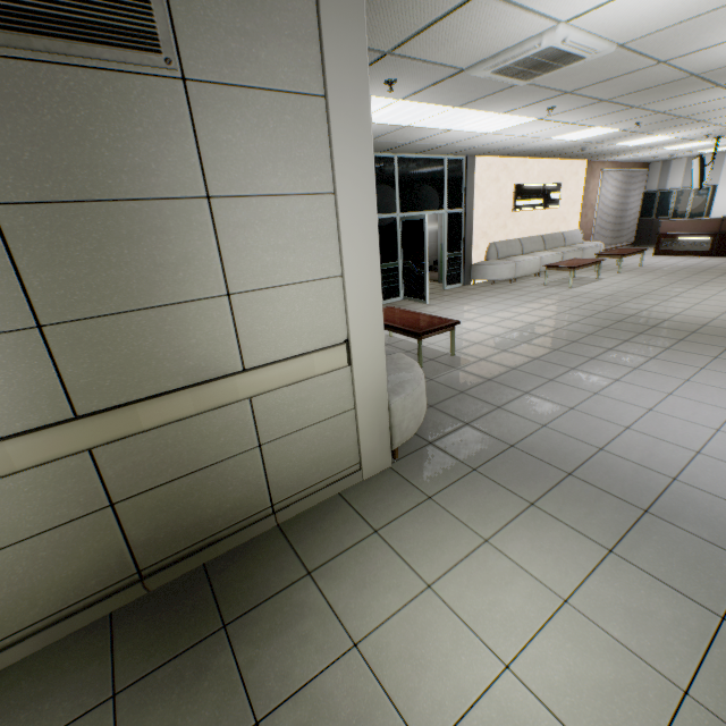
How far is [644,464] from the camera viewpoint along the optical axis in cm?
285

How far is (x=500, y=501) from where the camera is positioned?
8.51ft

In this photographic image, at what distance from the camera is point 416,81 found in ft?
12.7

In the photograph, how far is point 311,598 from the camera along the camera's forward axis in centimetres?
203

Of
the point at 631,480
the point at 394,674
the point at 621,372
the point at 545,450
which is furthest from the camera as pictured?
the point at 621,372

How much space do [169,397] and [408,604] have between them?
5.54ft

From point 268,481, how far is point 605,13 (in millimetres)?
4319

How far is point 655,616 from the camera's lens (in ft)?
5.93

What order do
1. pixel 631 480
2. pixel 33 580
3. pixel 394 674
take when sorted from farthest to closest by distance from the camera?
pixel 631 480, pixel 33 580, pixel 394 674

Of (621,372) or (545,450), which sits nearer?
(545,450)

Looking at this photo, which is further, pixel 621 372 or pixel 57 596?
pixel 621 372

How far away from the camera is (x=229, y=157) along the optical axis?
1.82m

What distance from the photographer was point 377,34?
284 cm

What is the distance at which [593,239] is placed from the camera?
13773mm

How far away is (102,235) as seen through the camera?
162cm

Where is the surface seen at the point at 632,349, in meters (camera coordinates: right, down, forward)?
(3.74, -0.18, 5.04)

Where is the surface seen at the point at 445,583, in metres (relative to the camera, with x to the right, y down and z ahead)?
(0.46, 1.25, 2.05)

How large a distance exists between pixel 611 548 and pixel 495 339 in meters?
4.03

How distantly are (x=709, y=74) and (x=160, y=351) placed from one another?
269 inches

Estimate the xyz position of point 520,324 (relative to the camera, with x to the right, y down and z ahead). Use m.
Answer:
(2.82, -0.68, 6.52)

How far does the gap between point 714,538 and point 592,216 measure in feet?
47.7

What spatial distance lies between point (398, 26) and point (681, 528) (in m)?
4.01
